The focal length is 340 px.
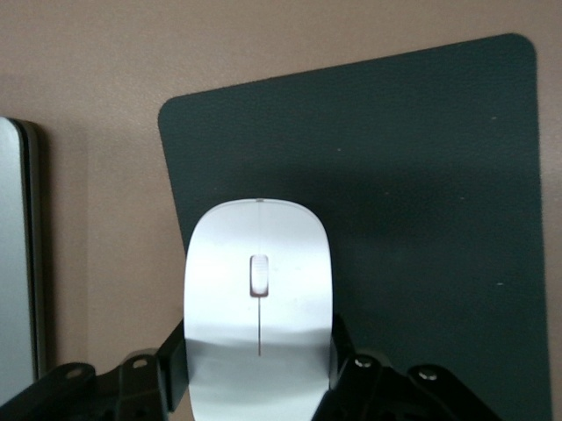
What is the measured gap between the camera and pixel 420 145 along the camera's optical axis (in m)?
0.147

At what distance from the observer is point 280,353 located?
129 mm

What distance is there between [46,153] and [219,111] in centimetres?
8.7

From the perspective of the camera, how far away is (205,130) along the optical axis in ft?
0.503

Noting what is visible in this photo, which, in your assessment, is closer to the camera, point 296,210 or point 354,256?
point 296,210

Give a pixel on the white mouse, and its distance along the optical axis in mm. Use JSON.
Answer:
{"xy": [259, 289], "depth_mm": 127}

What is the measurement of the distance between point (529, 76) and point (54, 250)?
0.231 metres

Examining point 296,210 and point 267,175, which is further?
point 267,175

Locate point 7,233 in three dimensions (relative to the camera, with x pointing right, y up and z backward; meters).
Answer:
(-0.128, -0.009, -0.156)

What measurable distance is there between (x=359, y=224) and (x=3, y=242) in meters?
0.165

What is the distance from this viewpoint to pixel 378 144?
0.487 feet

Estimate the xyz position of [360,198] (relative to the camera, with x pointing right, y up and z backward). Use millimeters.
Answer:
(34, 7, -152)

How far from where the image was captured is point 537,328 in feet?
0.511

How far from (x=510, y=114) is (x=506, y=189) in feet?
0.105

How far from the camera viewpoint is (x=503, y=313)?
6.13 inches

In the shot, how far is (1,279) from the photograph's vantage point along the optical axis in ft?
0.526

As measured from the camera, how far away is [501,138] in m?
0.144
